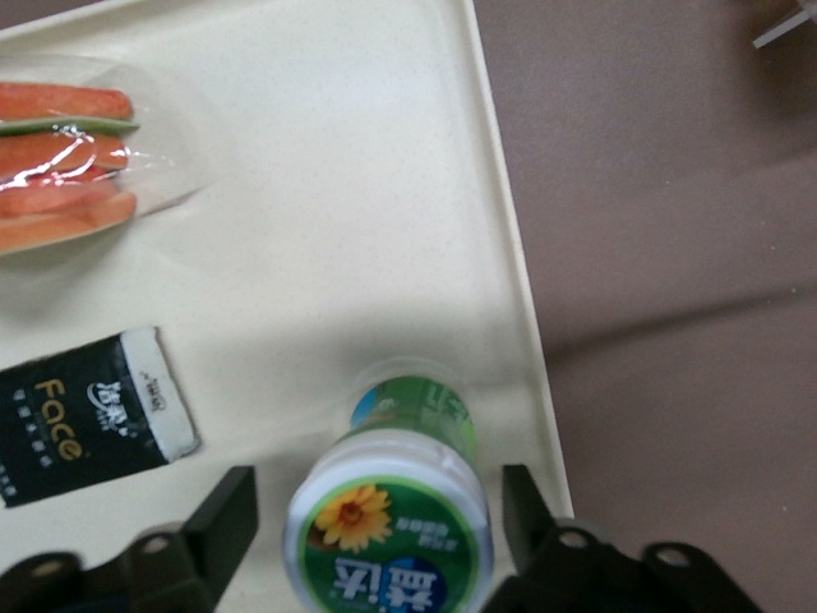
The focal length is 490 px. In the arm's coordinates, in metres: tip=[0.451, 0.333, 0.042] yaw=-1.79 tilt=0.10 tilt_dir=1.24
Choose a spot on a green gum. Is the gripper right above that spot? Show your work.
Green gum: at (395, 516)
Spot straight below the gripper: (383, 476)
Offset right in the picture ≈ 0.008 m
Offset up in the picture ≈ 0.005 m (as if seen from straight overhead; perspective puts the point's pixel below the landing spot)
Picture right, in the arm's axes = (cos(yaw), sin(yaw)) = (cos(-1.79), sin(-1.79)) = (-0.217, -0.976)
Picture up, in the arm's axes = (-sin(yaw), cos(yaw)) = (0.976, -0.217)
Move = offset right * picture right + offset up * picture up = 0.008 * (-0.217, -0.976) + 0.005 * (0.976, -0.217) = (0.003, -0.009) m
Goal = tip + move = (0.451, 0.333) + (0.003, -0.009) = (0.454, 0.324) m
Distance to move = sqrt(0.003^2 + (-0.009)^2) = 0.009 m
Lined up (within 0.02 m)? 0.009 < 0.02, so yes
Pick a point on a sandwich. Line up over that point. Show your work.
Sandwich: at (72, 161)
Spot straight below the gripper: (383, 476)
Offset right in the picture ≈ -0.112 m
Offset up in the picture ≈ 0.104 m
Picture right, in the arm's axes = (cos(yaw), sin(yaw)) = (cos(-1.79), sin(-1.79)) = (-0.217, -0.976)
Picture up, in the arm's axes = (-sin(yaw), cos(yaw)) = (0.976, -0.217)
Move = offset right * picture right + offset up * picture up = -0.112 * (-0.217, -0.976) + 0.104 * (0.976, -0.217) = (0.126, 0.087) m
Goal = tip + move = (0.451, 0.333) + (0.126, 0.087) = (0.577, 0.420) m
Distance to move = sqrt(0.126^2 + 0.087^2) = 0.153 m
Lined up already (within 0.02 m)? 0.153 >= 0.02, so no
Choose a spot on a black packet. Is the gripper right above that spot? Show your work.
Black packet: at (91, 416)
Spot straight below the gripper: (383, 476)
Offset right in the picture ≈ -0.114 m
Offset up in the picture ≈ 0.010 m
Picture right, in the arm's axes = (cos(yaw), sin(yaw)) = (cos(-1.79), sin(-1.79)) = (-0.217, -0.976)
Picture up, in the arm's axes = (-sin(yaw), cos(yaw)) = (0.976, -0.217)
Move = offset right * picture right + offset up * picture up = -0.114 * (-0.217, -0.976) + 0.010 * (0.976, -0.217) = (0.034, 0.109) m
Goal = tip + move = (0.451, 0.333) + (0.034, 0.109) = (0.485, 0.442) m
Distance to move = sqrt(0.034^2 + 0.109^2) = 0.114 m
Lined up (within 0.02 m)? 0.114 >= 0.02, so no
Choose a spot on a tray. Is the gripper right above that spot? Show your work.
Tray: at (383, 190)
Spot straight below the gripper: (383, 476)
Offset right in the picture ≈ -0.006 m
Offset up in the picture ≈ 0.094 m
Picture right, in the arm's axes = (cos(yaw), sin(yaw)) = (cos(-1.79), sin(-1.79)) = (-0.217, -0.976)
Picture up, in the arm's axes = (-sin(yaw), cos(yaw)) = (0.976, -0.217)
Move = offset right * picture right + offset up * picture up = -0.006 * (-0.217, -0.976) + 0.094 * (0.976, -0.217) = (0.093, -0.015) m
Goal = tip + move = (0.451, 0.333) + (0.093, -0.015) = (0.544, 0.318) m
Distance to move = sqrt(0.093^2 + (-0.015)^2) = 0.094 m
Lined up (within 0.02 m)? 0.094 >= 0.02, so no
